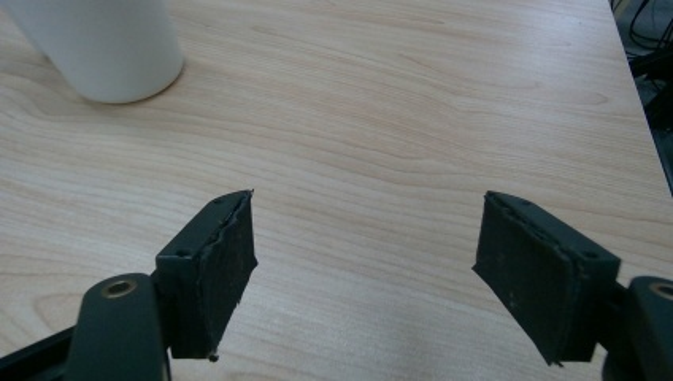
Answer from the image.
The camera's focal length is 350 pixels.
Input: Please report the distance between the lens and the spot at pixel (235, 294).
Output: Around 8.5 cm
Input: Distance between the spot at pixel (200, 100) and the spot at pixel (476, 45) please
Output: Around 20.1 cm
Input: Estimate the distance that separates the spot at pixel (296, 318) and the spot at pixel (284, 257).
Output: Around 2.7 cm
Input: Quick one: depth of the spot at pixel (296, 318)?
Output: Around 13.7 cm
Input: Distance between the spot at pixel (348, 242) and the spot at pixel (484, 257) please
Output: Around 7.2 cm
Input: Please tell me the depth of the spot at pixel (484, 257) as seen from the camera.
Output: Around 9.6 cm
Input: What distance is the spot at pixel (348, 242) from the camera at?
Output: Around 15.7 cm
Input: In this image, is the spot at pixel (284, 257) over 20 cm away from the camera?
Output: No
